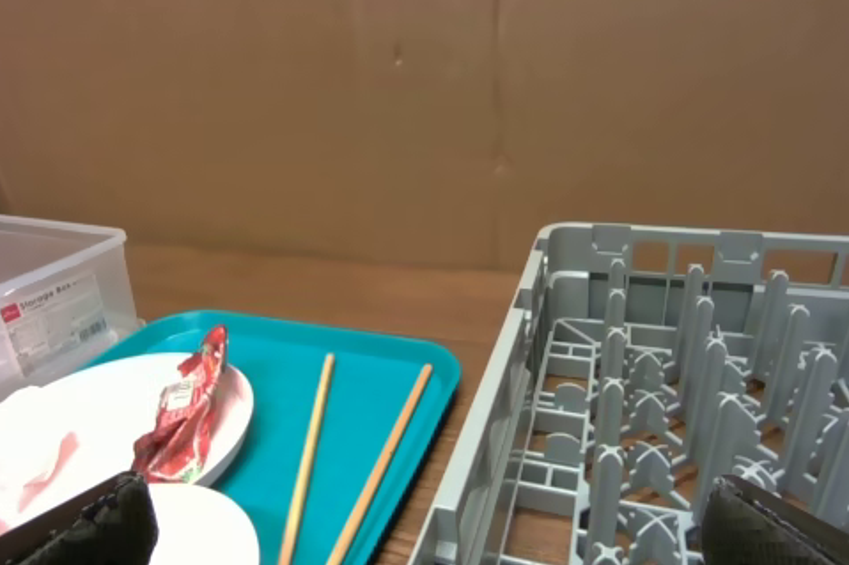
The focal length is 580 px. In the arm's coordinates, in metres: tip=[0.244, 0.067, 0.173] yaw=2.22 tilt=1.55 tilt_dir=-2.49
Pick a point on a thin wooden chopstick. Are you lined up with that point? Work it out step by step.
Thin wooden chopstick: at (424, 374)
Where the gripper would land if lowered straight down: below the picture
Error right in the picture ≈ -0.009 m
Error up in the picture ≈ 0.301 m
Picture right, in the arm's axes = (cos(yaw), sin(yaw)) = (cos(2.22), sin(2.22)) = (-0.605, 0.797)
Picture up, in the arm's axes = (-sin(yaw), cos(yaw)) = (-0.797, -0.605)
Move = error right × picture right + error up × picture up = -0.009 × (-0.605, 0.797) + 0.301 × (-0.797, -0.605) = (-0.234, -0.189) m
Goal = tip + move = (0.244, 0.067) + (-0.234, -0.189) = (0.010, -0.122) m
Length of the move = √((-0.234)² + (-0.189)²) = 0.301 m
Lined up (within 0.02 m)? 0.301 ≥ 0.02, so no
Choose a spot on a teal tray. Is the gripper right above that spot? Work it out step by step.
Teal tray: at (279, 348)
Where the gripper would land if lowered straight down: below the picture
Error right in the picture ≈ -0.137 m
Error up in the picture ≈ 0.359 m
Picture right, in the arm's axes = (cos(yaw), sin(yaw)) = (cos(2.22), sin(2.22)) = (-0.605, 0.797)
Picture up, in the arm's axes = (-sin(yaw), cos(yaw)) = (-0.797, -0.605)
Move = error right × picture right + error up × picture up = -0.137 × (-0.605, 0.797) + 0.359 × (-0.797, -0.605) = (-0.203, -0.326) m
Goal = tip + move = (0.244, 0.067) + (-0.203, -0.326) = (0.041, -0.259) m
Length of the move = √((-0.203)² + (-0.326)²) = 0.384 m
Lined up (within 0.02 m)? 0.384 ≥ 0.02, so no
